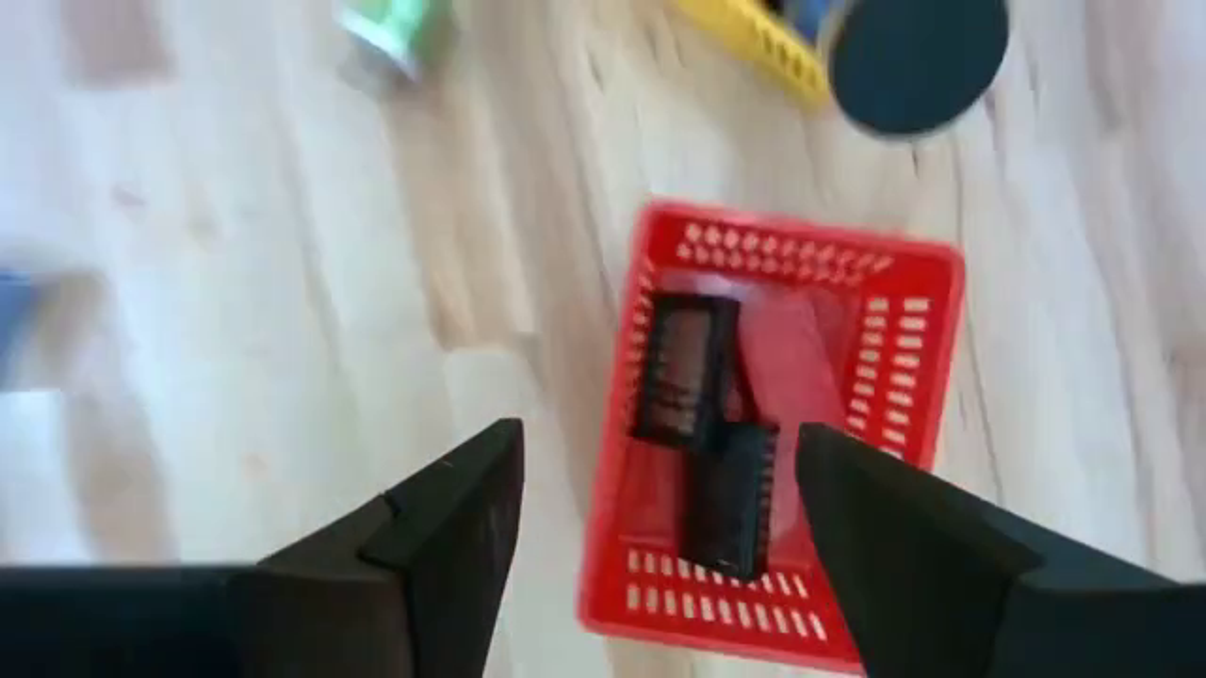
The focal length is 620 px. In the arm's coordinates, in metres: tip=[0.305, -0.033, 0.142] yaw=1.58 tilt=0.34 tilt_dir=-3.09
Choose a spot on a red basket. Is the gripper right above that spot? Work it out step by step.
Red basket: pixel (651, 596)
Spot straight below the gripper: (637, 385)
Error right in the image ~ 0.005 m
Error up in the image ~ -0.081 m
Image right, in the arm's axes = (cos(yaw), sin(yaw)) = (cos(1.58), sin(1.58)) = (-0.009, 1.000)
Image up, in the arm's axes = (-sin(yaw), cos(yaw)) = (-1.000, -0.009)
Move = error right * image right + error up * image up = 0.005 * (-0.009, 1.000) + (-0.081) * (-1.000, -0.009) = (0.081, 0.006) m
Goal = tip + move = (0.305, -0.033) + (0.081, 0.006) = (0.386, -0.027) m
Length of the move = sqrt(0.081**2 + 0.006**2) = 0.081 m
Lined up (within 0.02 m)? 0.081 >= 0.02, so no
